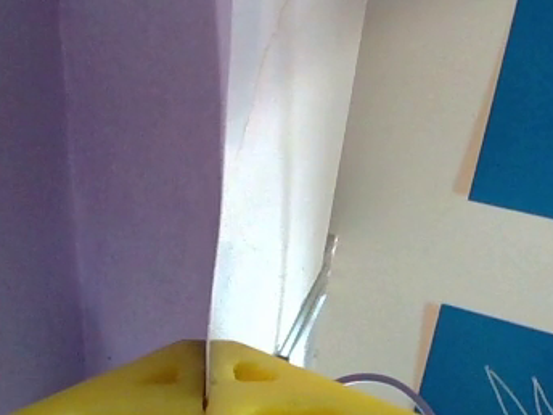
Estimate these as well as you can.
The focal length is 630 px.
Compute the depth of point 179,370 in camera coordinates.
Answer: 0.082 m
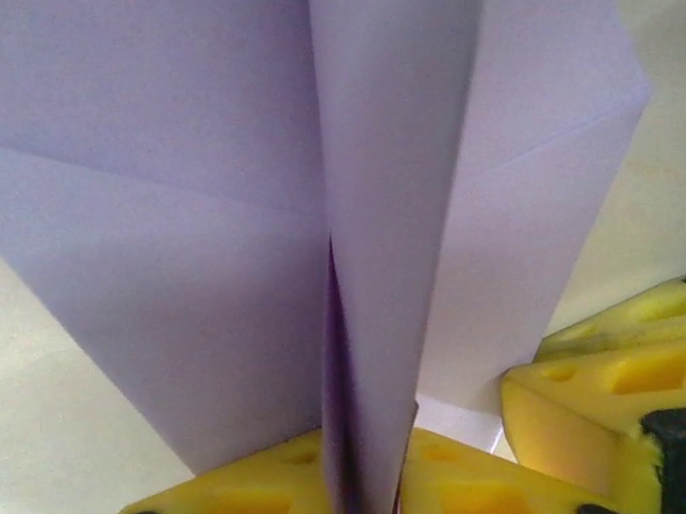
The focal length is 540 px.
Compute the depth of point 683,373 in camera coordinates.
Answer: 0.068 m
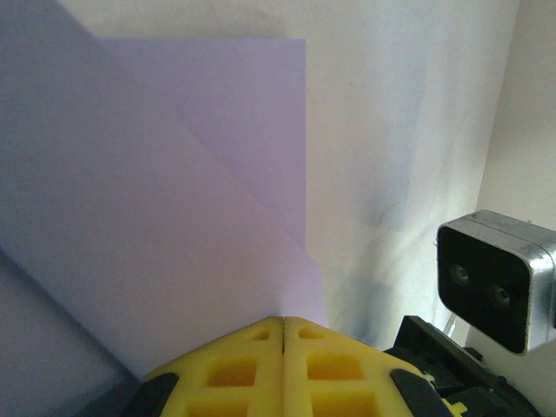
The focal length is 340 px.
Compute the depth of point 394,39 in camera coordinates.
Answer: 0.133 m
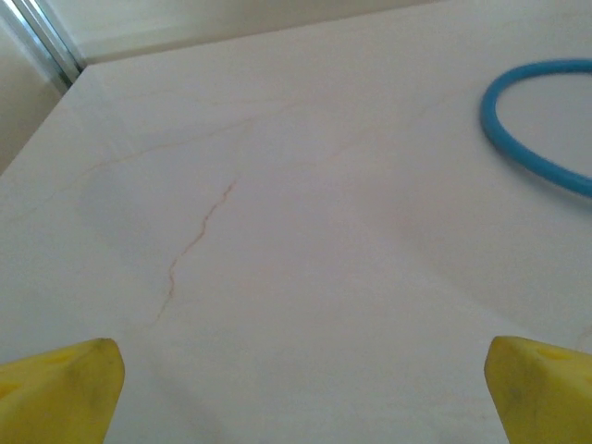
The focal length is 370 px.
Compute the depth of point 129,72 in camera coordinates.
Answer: 0.379 m
